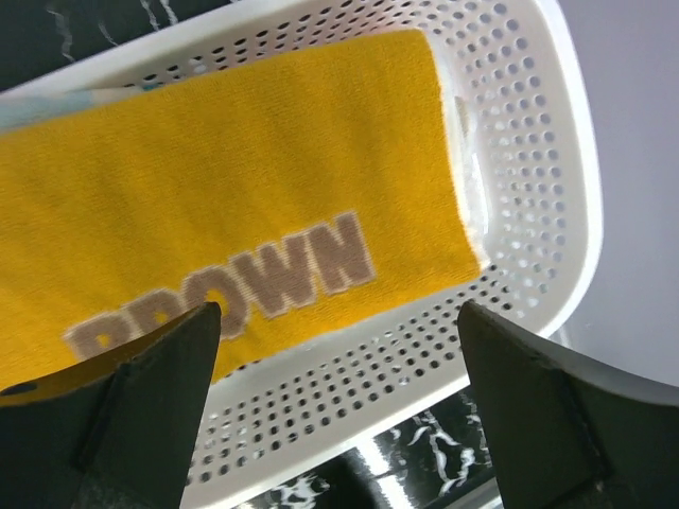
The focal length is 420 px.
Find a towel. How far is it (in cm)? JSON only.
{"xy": [277, 190], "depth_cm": 18.4}
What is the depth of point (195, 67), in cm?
20.1
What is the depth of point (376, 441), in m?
0.368
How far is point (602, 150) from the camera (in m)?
0.290
